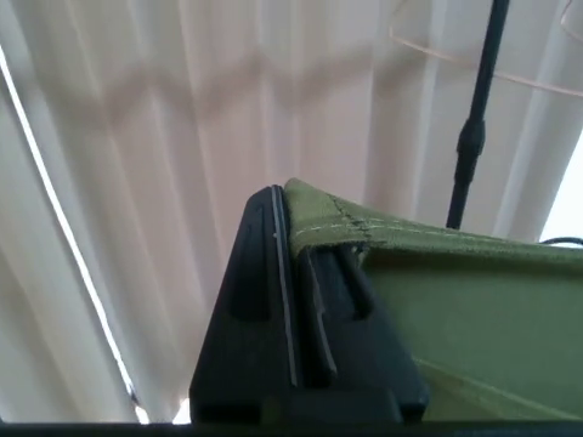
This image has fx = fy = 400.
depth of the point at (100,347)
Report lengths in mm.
Approx. 826 millimeters.
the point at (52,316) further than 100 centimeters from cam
Nope.
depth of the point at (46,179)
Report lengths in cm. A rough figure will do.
Approx. 63 centimeters.
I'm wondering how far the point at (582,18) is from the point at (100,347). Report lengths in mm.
Approx. 1278 millimeters.
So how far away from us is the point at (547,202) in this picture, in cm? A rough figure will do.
Approx. 117 centimeters.
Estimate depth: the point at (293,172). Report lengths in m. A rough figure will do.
Approx. 0.82 meters.
